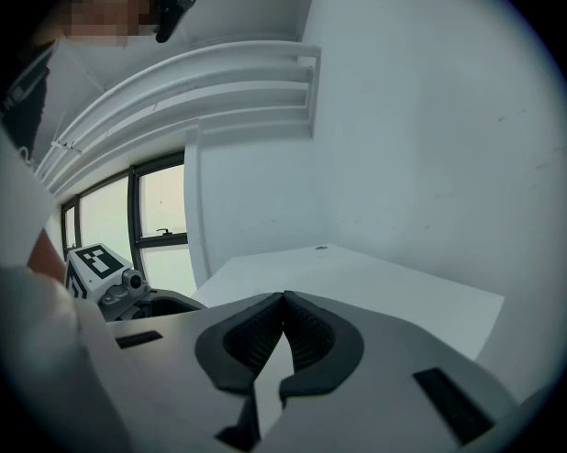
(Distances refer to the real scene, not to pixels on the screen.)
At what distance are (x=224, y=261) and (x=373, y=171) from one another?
3.432 feet

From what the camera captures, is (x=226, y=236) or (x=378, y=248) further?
(x=226, y=236)

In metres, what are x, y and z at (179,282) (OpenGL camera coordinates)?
(-1.045, -0.571, -1.164)

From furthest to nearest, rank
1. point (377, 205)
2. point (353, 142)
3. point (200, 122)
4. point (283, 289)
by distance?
point (200, 122) → point (353, 142) → point (377, 205) → point (283, 289)

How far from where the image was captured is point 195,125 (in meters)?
0.885

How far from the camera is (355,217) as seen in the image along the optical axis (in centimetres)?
62.5

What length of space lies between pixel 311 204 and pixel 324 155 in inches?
14.28

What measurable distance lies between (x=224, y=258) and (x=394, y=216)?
1.024 m

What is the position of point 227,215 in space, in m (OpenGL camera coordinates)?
(-0.400, 0.075, -0.964)

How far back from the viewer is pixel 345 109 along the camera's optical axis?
0.513 m

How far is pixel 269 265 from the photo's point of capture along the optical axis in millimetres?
570

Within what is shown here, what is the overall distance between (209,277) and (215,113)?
1.366 meters

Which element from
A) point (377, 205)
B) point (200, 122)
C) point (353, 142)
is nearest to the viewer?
point (377, 205)

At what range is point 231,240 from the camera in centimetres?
96.8

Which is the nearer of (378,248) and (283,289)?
(283,289)

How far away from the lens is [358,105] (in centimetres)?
42.5

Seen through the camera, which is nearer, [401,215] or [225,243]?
[401,215]

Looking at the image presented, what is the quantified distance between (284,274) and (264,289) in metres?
0.103

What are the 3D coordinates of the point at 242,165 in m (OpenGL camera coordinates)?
(-0.307, 0.455, -0.968)

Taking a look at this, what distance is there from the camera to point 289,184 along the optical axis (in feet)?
3.276

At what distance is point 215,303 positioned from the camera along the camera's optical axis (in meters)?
0.304

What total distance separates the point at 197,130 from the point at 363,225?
1.351 m

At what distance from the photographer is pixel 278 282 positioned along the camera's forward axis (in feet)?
1.298
